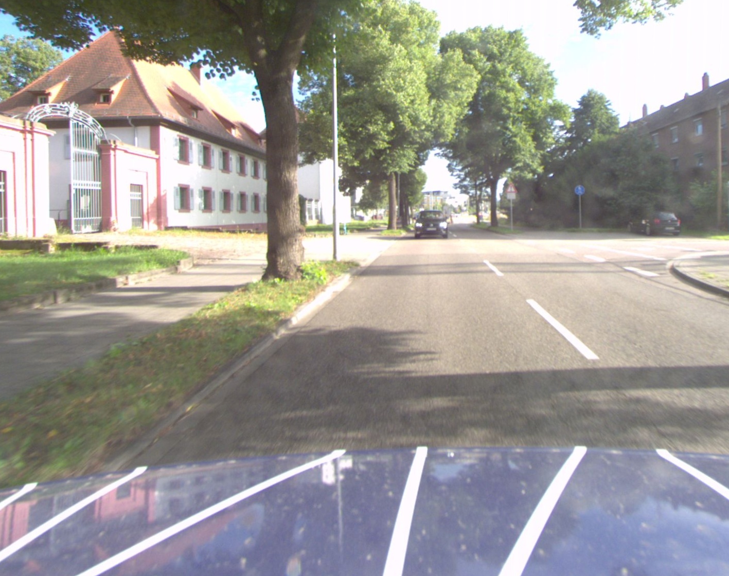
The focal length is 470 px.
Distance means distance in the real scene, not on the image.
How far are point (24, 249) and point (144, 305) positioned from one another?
9.69m

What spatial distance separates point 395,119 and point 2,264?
70.4 ft

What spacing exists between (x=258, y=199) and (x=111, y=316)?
35.7 metres

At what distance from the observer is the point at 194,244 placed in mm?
20527

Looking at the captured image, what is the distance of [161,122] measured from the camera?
26.7 meters

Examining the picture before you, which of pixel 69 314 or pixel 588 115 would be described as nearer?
pixel 69 314

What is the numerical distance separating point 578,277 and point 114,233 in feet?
70.9

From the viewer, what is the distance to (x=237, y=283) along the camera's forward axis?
11.0 m

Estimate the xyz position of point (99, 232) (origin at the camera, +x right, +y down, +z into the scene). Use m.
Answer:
(-12.53, -2.84, 24.29)

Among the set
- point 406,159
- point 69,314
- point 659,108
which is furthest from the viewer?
point 659,108

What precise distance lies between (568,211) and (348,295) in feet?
96.6

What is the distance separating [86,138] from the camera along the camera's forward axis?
28272 mm

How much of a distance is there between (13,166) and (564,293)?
65.8 ft

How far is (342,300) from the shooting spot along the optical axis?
353 inches

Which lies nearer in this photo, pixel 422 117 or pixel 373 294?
pixel 373 294

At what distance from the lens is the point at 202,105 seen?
36.1 meters

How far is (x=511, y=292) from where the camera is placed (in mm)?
8687

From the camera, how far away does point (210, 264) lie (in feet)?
47.5

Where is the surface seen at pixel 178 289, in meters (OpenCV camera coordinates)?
(-3.73, -0.05, 10.36)

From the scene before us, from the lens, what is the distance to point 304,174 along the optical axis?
6686cm

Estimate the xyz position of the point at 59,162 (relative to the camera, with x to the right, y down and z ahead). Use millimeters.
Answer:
(-16890, -7222, 28081)

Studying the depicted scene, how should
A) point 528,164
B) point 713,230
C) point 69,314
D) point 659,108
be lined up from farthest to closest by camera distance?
1. point 659,108
2. point 528,164
3. point 713,230
4. point 69,314

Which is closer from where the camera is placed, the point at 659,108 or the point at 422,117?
the point at 422,117
